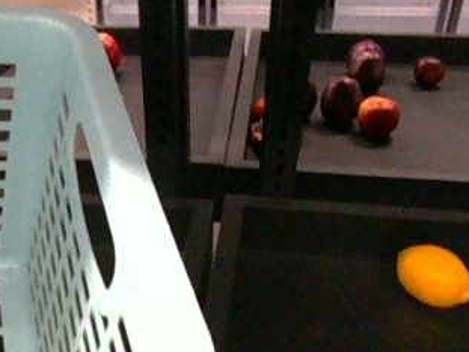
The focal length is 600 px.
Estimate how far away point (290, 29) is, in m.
0.702
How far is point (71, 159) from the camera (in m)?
0.342
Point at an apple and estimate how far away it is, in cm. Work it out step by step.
Location: (377, 120)
Endpoints: (358, 116), (398, 116)
Span in pixels = 398 − 358 = 40 px
Physical span ≈ 7.2 cm
Distance from the camera = focal length × physical span ÷ span in pixels = 600 × 7.2 ÷ 40 = 108.0 cm
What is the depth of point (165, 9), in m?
0.713
